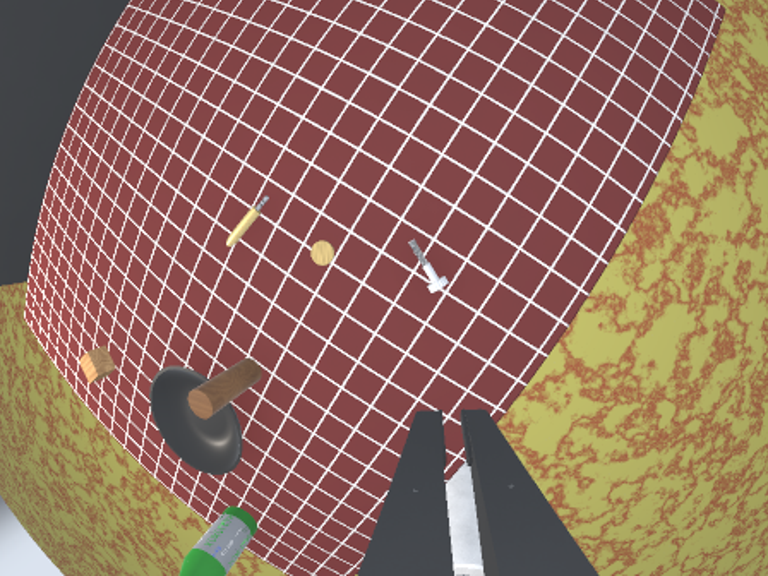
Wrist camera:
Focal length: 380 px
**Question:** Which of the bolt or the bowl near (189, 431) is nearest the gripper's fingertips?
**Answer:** Closer one's the bolt.

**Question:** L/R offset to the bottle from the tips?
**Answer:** Something like 8.1 inches to the left.

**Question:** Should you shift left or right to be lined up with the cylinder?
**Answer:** Left for the cylinder.

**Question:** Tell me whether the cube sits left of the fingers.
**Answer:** yes

